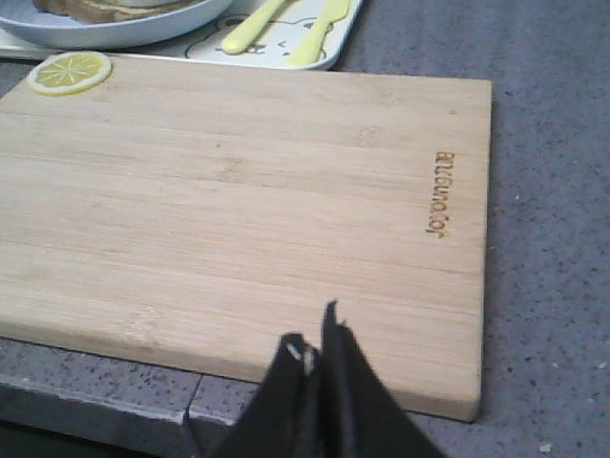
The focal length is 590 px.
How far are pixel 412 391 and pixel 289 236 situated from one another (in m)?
0.10

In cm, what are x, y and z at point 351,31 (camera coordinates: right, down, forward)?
(3.9, -16.5, 49.4)

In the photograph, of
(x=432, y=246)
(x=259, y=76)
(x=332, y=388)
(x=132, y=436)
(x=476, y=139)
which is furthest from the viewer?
(x=259, y=76)

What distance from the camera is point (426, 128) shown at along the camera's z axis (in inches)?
14.06

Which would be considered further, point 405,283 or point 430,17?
point 430,17

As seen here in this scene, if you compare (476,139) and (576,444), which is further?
(476,139)

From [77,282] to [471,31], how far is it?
36.5 centimetres

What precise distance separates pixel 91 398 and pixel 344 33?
330 mm

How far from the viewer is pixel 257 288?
0.897 ft

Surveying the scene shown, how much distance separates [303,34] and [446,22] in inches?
4.79

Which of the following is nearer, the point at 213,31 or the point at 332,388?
the point at 332,388

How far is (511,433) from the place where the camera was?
23.3 cm

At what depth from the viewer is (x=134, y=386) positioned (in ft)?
0.85

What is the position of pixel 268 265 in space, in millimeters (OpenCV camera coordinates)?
(-18, 18, 283)

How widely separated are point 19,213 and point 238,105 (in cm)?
14.7

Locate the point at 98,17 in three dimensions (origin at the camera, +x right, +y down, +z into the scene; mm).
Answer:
(-166, -170, 476)

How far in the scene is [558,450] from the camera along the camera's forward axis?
227 mm

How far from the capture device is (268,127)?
14.51 inches

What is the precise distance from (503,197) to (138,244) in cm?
19.9

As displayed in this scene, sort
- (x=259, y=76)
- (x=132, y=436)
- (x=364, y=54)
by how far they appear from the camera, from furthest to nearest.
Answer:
1. (x=364, y=54)
2. (x=259, y=76)
3. (x=132, y=436)

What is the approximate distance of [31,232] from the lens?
31.0 centimetres

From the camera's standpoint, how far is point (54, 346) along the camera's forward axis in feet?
0.90

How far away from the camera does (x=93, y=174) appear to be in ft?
1.13
